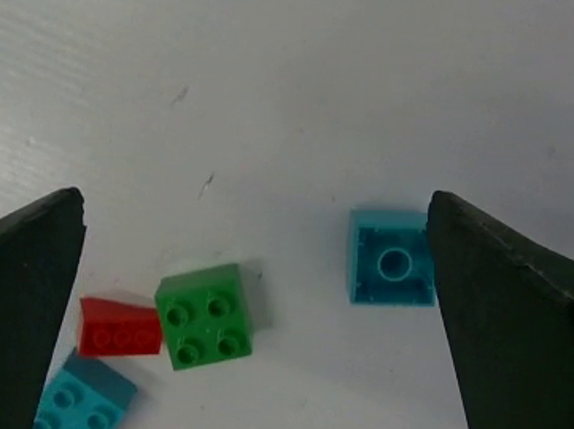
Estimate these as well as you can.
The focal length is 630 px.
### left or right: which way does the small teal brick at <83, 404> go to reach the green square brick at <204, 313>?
right

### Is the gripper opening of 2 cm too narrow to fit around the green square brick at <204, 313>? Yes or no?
yes

